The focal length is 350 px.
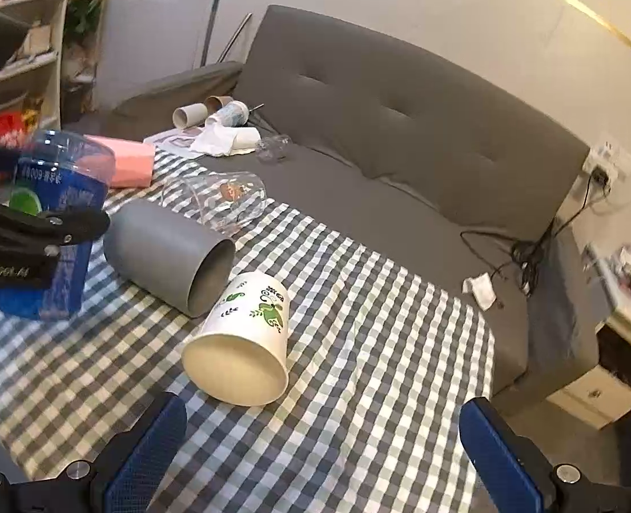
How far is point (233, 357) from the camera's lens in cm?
21.4

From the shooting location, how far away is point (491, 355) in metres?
0.35

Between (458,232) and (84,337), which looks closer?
(84,337)

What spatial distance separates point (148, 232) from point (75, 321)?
3.87 inches

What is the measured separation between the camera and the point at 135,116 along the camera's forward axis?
853 mm

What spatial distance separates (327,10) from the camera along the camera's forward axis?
100.5 cm

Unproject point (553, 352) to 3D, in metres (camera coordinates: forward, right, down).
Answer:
(0.618, 0.516, 0.194)

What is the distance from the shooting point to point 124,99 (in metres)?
0.79

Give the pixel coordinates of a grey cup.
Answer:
(169, 256)

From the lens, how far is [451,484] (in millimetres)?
218

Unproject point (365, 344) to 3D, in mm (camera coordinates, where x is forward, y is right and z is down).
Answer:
(309, 45, 78)

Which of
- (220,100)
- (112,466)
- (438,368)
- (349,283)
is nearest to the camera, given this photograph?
(112,466)

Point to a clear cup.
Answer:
[222,196]

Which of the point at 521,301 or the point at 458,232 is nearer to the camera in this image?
the point at 521,301

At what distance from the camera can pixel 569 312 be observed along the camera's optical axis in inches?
25.01

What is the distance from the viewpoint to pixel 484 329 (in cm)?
37.2

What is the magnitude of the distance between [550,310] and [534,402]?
0.747ft

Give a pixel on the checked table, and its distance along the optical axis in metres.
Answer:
(324, 456), 0.217 metres

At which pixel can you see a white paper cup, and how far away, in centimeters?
[244, 343], 20.5 centimeters

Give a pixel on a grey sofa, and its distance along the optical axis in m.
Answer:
[381,142], 1.038 m

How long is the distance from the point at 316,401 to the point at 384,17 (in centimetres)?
115.9

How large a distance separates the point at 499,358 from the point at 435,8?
3.389 ft
